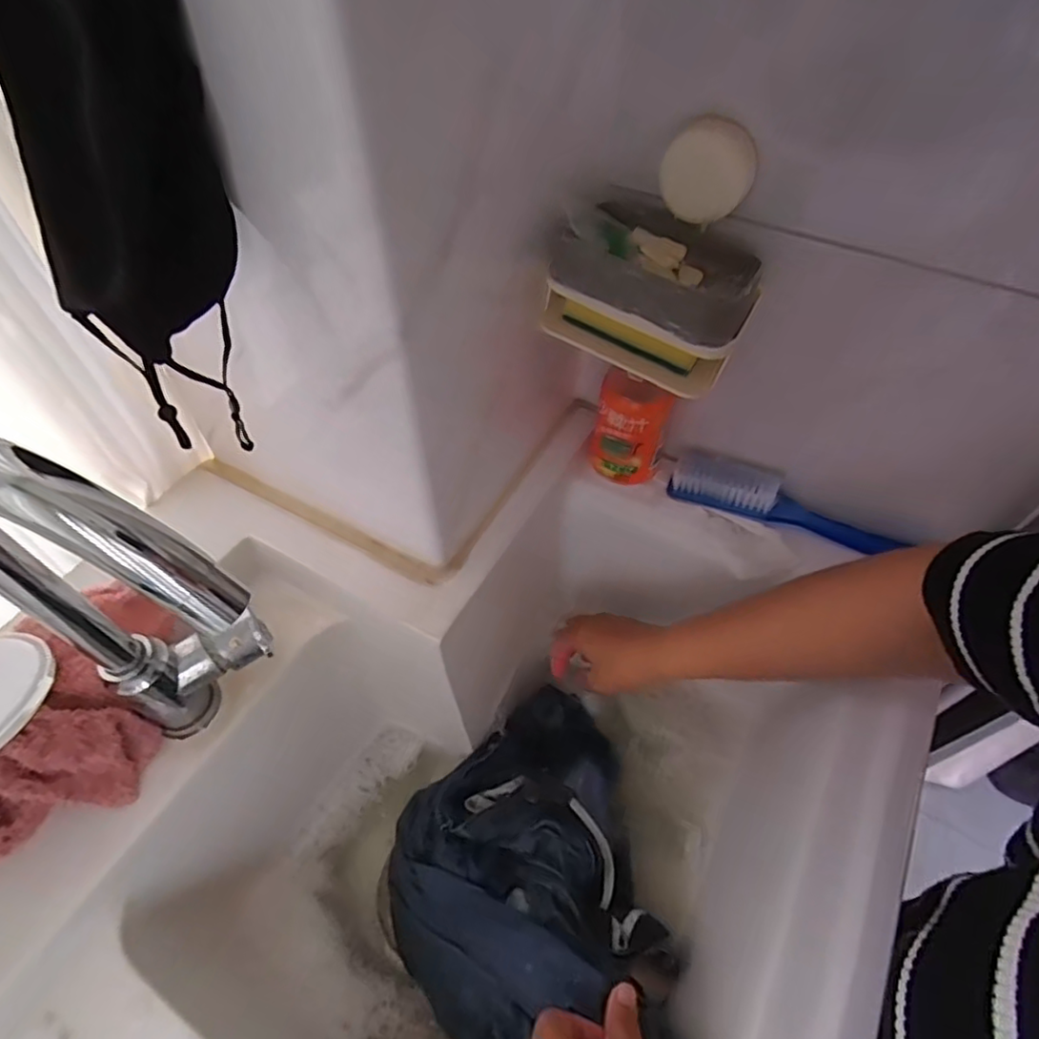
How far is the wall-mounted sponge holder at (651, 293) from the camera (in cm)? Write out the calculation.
Edges: (549, 238), (740, 334)
Real span ≈ 14.5 cm
Span in the image = √((740 − 549)² + (334 − 238)²) = 214 px
Focal length ≈ 600 px
Distance = focal length × real span / span in the image = 600 × 14.5 / 214 = 40.7 cm
